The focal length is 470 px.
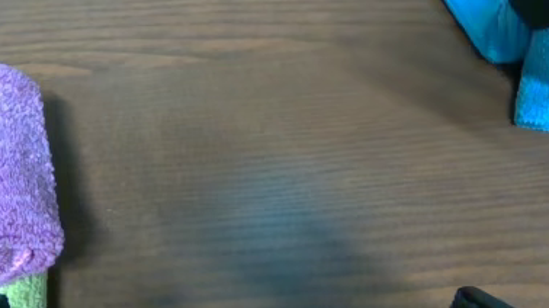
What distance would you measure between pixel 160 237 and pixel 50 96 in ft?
0.40

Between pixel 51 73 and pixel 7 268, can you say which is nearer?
pixel 7 268

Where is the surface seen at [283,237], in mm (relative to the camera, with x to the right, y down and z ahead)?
(4, 40, 230)

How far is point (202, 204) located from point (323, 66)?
0.411 feet

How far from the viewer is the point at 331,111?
282mm

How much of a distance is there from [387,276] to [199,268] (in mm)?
85

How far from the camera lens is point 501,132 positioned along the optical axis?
0.28 m

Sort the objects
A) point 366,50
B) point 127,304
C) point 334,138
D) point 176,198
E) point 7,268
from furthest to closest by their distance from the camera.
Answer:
point 366,50, point 334,138, point 176,198, point 127,304, point 7,268

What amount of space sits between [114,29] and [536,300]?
11.35 inches

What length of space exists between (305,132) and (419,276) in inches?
3.77

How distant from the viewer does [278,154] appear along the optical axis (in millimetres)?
260

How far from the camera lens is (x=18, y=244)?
0.17m

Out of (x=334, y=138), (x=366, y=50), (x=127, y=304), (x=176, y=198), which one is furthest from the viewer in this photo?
(x=366, y=50)

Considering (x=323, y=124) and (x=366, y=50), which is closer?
(x=323, y=124)

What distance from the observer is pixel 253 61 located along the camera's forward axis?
0.30 metres

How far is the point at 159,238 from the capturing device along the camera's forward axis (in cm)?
22.4

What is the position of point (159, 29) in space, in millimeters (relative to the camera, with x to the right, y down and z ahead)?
(-81, -86, 320)

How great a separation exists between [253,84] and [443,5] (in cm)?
16.1

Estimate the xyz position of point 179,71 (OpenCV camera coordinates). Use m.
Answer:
(-0.061, -0.052, 0.295)

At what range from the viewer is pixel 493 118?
0.29 m

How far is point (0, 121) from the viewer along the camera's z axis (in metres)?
0.19

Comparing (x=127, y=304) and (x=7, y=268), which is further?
(x=127, y=304)

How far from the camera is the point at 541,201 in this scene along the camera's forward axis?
0.829 ft
